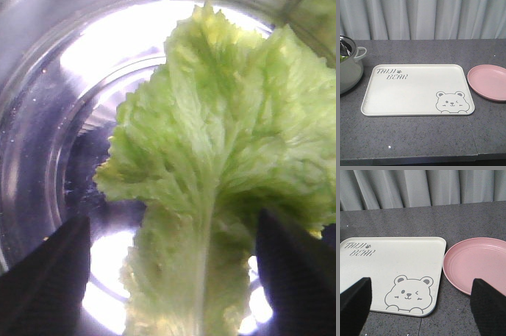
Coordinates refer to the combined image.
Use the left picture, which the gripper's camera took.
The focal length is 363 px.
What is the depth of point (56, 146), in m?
0.162
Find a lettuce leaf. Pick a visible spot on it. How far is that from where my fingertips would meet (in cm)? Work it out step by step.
Where the fingertips would meet: pixel (172, 234), depth ≈ 12.0 cm
Lettuce leaf: pixel (238, 146), depth ≈ 12.5 cm
Forward = object depth - fingertip depth = 12.5 - 12.0 = 0.5 cm
Right of the fingertips ≈ 2.3 cm
Down from the fingertips ≈ -2.9 cm
Total distance = √(forward² + right² + down²) = √(0.5² + 2.3² + (-2.9)²) = 3.7 cm
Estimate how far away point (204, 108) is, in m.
0.124
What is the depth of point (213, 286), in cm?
12.8
